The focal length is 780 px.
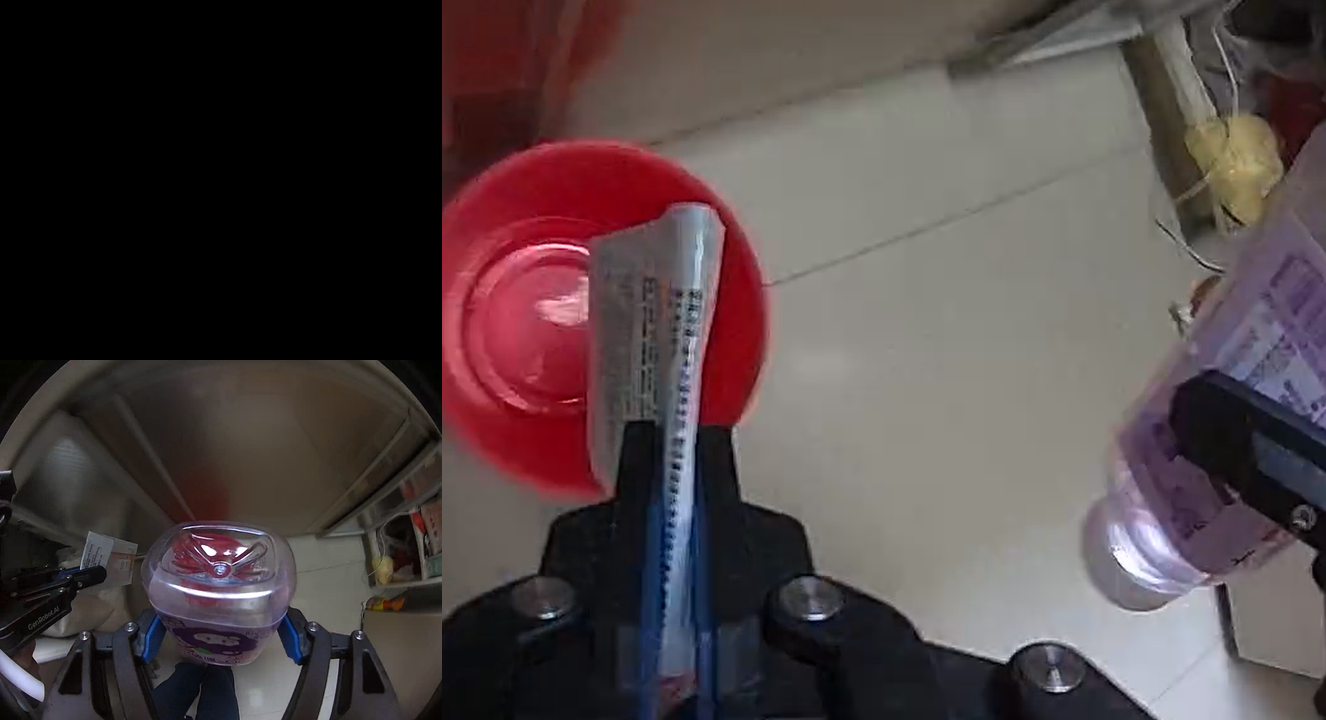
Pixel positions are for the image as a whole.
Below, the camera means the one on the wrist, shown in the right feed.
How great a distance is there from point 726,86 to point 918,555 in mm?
509

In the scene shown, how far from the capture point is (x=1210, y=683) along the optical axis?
106.5 centimetres

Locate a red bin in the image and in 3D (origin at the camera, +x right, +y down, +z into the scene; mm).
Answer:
(508, 318), at (-289, -27, 543)

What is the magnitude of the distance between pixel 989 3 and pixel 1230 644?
3.330 feet

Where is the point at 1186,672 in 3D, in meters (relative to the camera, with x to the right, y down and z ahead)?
(0.477, 0.470, 1.033)

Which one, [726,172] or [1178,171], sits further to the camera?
[1178,171]

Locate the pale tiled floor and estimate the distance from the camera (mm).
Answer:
(928, 353), 801 mm

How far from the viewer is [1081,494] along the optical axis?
3.003 ft

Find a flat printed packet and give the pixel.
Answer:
(657, 327)

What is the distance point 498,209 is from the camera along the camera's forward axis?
1.448 ft

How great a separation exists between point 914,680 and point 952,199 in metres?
0.774

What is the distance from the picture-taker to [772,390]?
0.716 meters

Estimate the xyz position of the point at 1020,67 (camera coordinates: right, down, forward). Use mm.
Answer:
(178, -341, 878)

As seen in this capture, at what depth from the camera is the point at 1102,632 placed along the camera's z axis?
94.4cm

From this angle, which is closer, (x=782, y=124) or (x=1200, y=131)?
(x=782, y=124)

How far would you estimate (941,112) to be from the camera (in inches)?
32.09

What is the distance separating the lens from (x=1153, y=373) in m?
0.985

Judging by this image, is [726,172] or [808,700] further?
[726,172]

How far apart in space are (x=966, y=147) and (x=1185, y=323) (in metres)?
0.417

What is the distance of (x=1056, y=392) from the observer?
89.2cm
